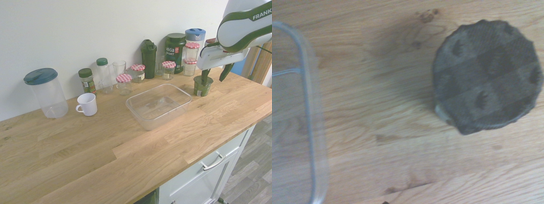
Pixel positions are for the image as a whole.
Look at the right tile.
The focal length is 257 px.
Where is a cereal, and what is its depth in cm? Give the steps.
Location: (487, 75)
Opposite edges: (474, 23), (496, 128)
Apparent size = √((496 − 474)² + (128 − 23)²) = 107 px
Real size ≈ 9.6 cm
Depth = focal length × real size ÷ apparent size = 257 × 9.6 ÷ 107 = 23.1 cm
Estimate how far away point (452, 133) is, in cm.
30.1
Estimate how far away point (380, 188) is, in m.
0.28
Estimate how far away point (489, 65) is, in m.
0.23
